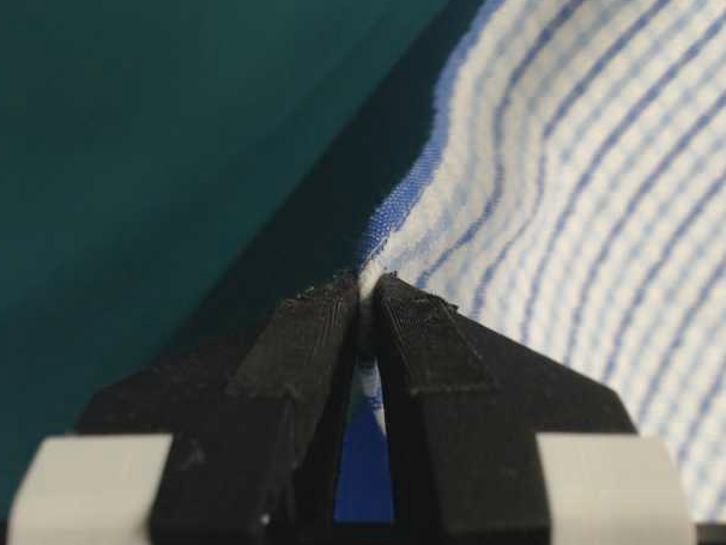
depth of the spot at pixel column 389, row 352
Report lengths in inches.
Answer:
5.1
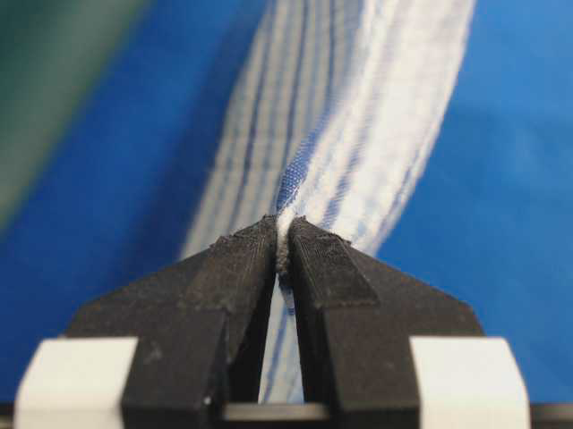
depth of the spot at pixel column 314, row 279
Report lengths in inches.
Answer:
4.2
